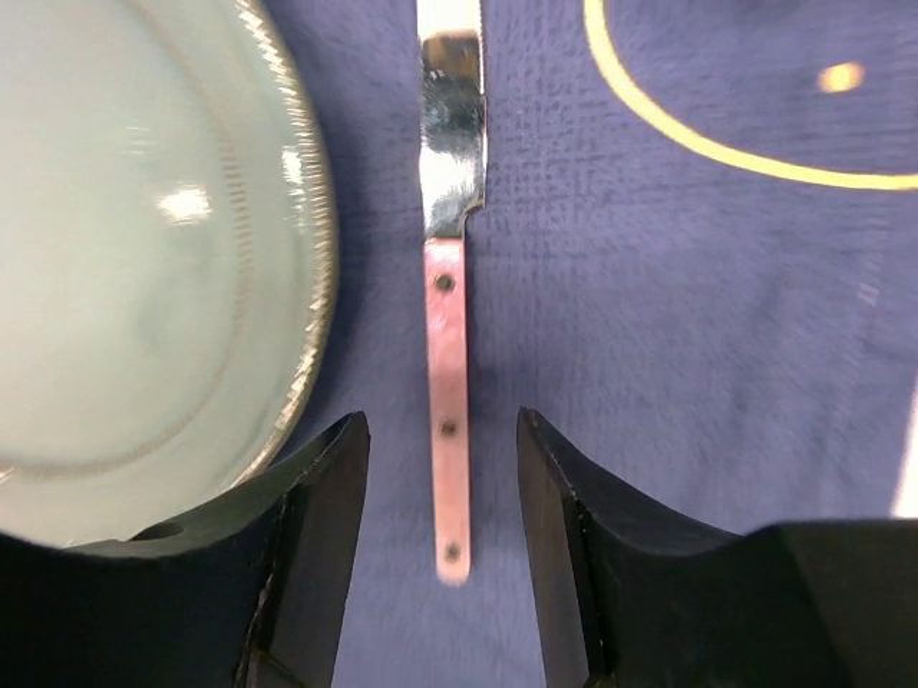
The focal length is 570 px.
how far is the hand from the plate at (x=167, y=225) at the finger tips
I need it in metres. The plate at (x=167, y=225) sits 0.099 metres from the gripper's fingertips.
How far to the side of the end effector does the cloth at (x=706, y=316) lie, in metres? The sideways correction needed to align the end effector with the cloth at (x=706, y=316) is 0.076 metres to the right.
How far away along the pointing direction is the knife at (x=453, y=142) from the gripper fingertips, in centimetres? The knife at (x=453, y=142) lies ahead of the gripper tips, along the gripper axis, by 6.1 centimetres.
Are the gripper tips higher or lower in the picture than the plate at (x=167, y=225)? The gripper tips are lower in the picture.
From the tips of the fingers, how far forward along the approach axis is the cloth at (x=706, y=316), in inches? Projected onto the approach axis, the distance from the fingertips to the cloth at (x=706, y=316) comes to 1.2 inches.
